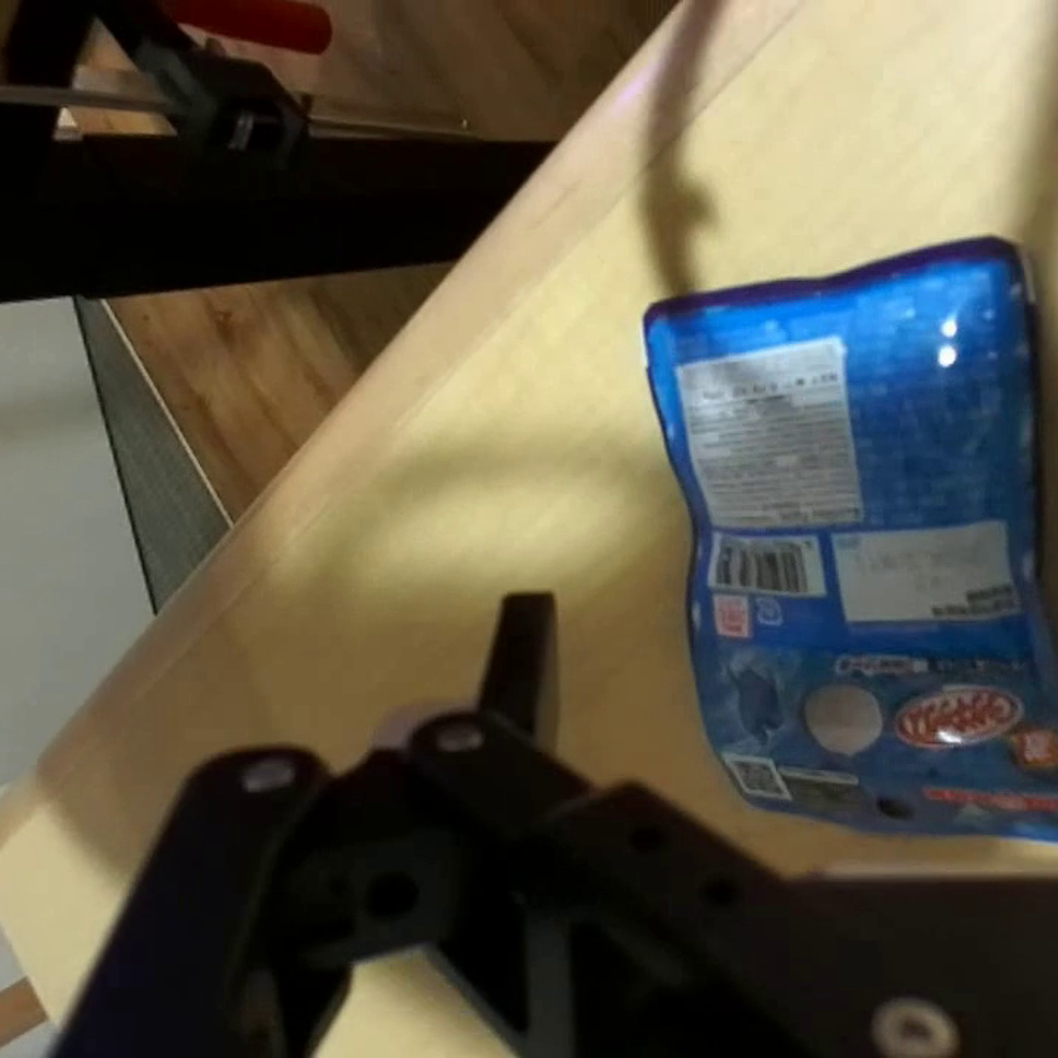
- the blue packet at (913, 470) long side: 5 in
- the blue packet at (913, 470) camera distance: 8 in
